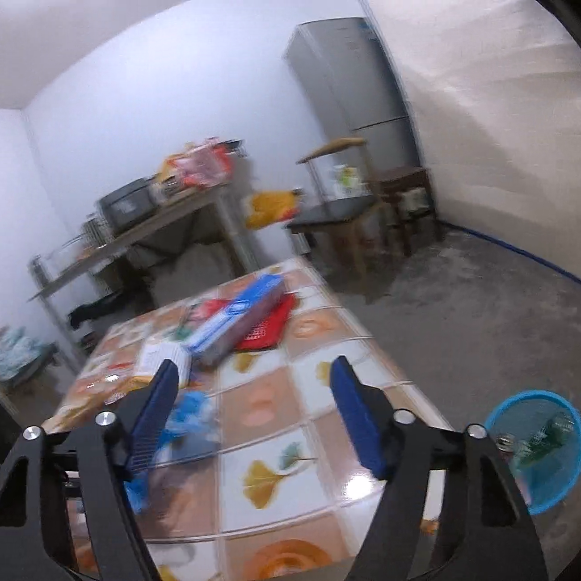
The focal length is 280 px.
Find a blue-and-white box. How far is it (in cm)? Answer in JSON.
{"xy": [237, 317], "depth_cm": 42.8}
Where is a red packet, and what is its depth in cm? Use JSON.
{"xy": [268, 326], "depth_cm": 43.8}
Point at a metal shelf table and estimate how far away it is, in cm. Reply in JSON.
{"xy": [151, 224], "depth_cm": 107.2}
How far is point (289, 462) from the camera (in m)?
0.218
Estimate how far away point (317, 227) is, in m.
1.192
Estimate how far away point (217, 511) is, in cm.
19.3
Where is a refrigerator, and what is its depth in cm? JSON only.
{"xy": [349, 85], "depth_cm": 137.4}
